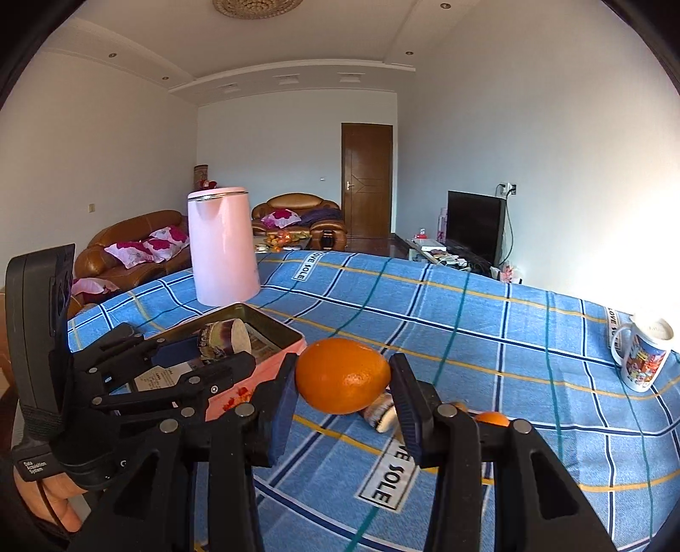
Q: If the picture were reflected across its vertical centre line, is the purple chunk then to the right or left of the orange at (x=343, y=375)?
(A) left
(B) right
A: B
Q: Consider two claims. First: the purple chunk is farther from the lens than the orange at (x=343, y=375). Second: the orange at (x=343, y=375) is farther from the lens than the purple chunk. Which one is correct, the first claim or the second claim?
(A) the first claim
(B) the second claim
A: A
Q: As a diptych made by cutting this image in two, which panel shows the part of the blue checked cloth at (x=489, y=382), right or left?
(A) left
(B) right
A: B
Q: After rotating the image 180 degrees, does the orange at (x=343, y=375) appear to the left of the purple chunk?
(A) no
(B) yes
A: B
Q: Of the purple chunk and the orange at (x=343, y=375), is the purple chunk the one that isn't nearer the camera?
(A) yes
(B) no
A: A
